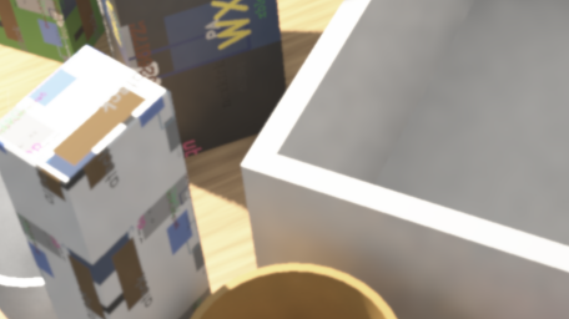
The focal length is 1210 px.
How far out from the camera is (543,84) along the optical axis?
60.7 cm

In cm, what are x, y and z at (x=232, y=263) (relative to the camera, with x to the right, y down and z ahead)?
(-2.4, 4.8, 55.3)

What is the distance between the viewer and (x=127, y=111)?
1.173 feet

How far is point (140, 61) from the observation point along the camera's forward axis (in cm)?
53.8

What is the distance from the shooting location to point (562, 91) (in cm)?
60.3

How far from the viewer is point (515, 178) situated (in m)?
0.570

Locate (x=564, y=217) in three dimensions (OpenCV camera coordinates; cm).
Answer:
(12.5, 2.6, 55.4)

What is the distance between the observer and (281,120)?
1.464ft

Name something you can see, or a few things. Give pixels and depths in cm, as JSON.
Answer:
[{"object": "box", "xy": [111, 239], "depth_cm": 37.4}]

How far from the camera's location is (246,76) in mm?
570

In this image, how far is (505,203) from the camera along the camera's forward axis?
1.841ft
